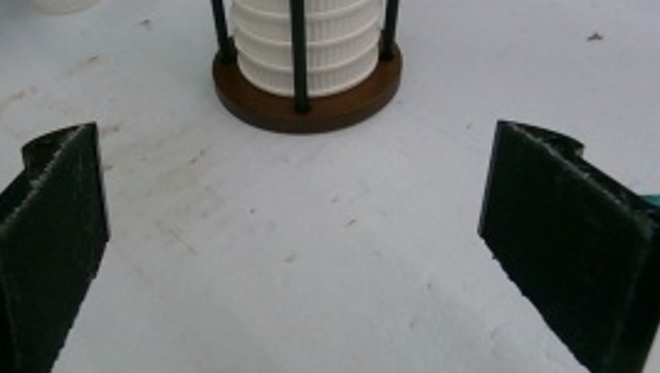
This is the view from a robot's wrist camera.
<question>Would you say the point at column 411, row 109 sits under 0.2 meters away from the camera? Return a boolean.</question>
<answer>False</answer>
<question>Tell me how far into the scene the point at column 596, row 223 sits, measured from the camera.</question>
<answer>Approximately 0.08 meters.</answer>
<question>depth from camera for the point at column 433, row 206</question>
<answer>The point at column 433, row 206 sits about 0.25 meters away.</answer>
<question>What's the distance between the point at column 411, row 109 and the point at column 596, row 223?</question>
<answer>About 0.21 meters.</answer>
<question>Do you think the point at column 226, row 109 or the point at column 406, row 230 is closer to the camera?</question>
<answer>Should be the point at column 406, row 230.</answer>
